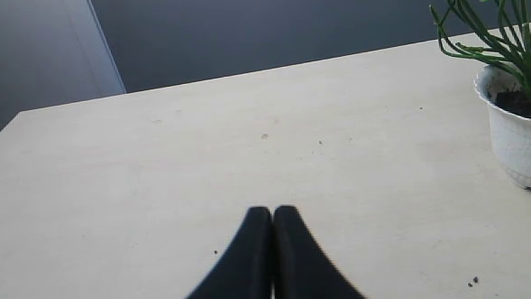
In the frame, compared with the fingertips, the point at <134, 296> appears lower.
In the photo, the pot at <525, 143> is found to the right of the gripper.
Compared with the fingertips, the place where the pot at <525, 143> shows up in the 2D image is higher.
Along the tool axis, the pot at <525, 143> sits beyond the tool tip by 23.7 cm.
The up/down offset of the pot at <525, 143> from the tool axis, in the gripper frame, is 7.3 cm down.
